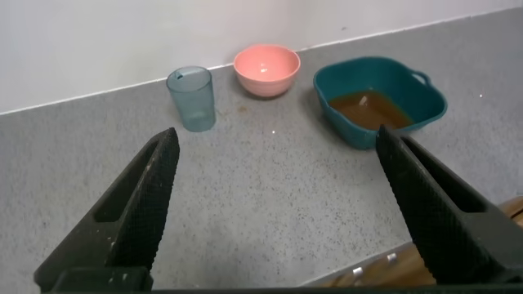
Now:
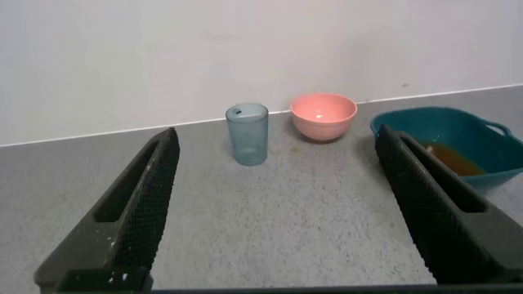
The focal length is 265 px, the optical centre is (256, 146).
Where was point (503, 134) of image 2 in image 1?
[424, 82]
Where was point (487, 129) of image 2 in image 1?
[412, 77]
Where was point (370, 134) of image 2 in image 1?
[312, 86]
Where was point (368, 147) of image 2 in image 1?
[312, 99]
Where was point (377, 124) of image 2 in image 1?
[320, 79]
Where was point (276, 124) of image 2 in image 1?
[221, 81]
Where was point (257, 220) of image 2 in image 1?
[215, 188]
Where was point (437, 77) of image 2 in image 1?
[374, 19]
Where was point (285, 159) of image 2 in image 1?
[235, 121]
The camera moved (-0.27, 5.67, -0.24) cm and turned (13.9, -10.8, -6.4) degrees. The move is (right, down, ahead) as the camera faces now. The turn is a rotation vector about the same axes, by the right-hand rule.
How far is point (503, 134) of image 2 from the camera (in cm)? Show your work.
In image 1: (424, 82)
Lens distortion: small
Without the rotation = (424, 82) rotated by (-13.9, 10.8, 6.4) degrees = (503, 167)
Parallax in y = 167 − 134 = 33 px
Pixels from centre = 167 − 146 = 21 px
Depth = (focal length × move down − pixels from centre × move ahead) ÷ parallax = (265 × 5.67 − 21 × (-0.24)) ÷ 33 = (1502.55 − (-5.04)) ÷ 33 = 1507.59 ÷ 33 = 45.7 cm
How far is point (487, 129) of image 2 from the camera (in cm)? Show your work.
In image 1: (412, 77)
Lens distortion: small
Without the rotation = (412, 77) rotated by (-13.9, 10.8, 6.4) degrees = (487, 160)
Parallax in y = 160 − 129 = 31 px
Pixels from centre = 160 − 146 = 14 px
Depth = (focal length × move down − pixels from centre × move ahead) ÷ parallax = (265 × 5.67 − 14 × (-0.24)) ÷ 31 = (1502.55 − (-3.36)) ÷ 31 = 1505.91 ÷ 31 = 48.6 cm
